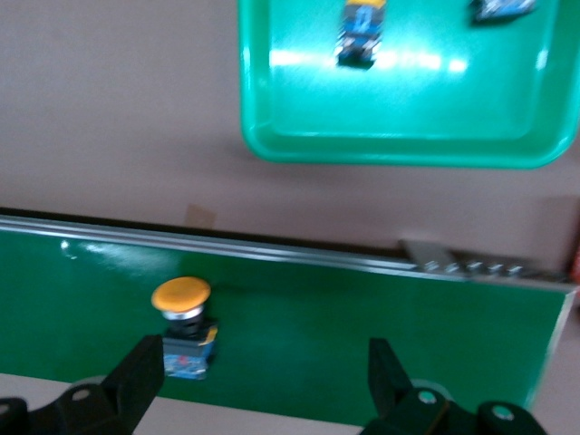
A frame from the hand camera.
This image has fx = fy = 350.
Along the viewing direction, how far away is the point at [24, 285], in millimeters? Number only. 295
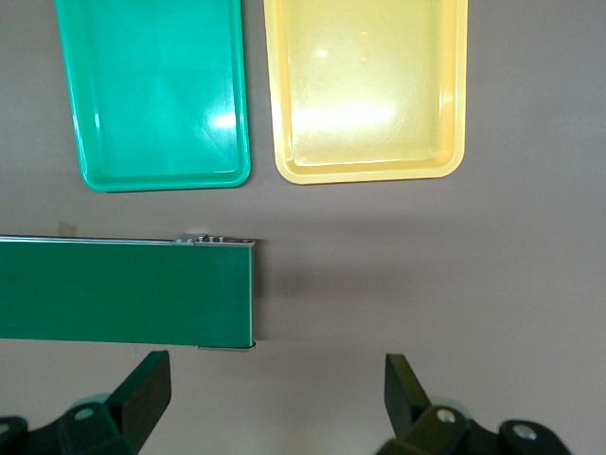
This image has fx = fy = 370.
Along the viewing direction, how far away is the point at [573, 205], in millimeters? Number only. 539
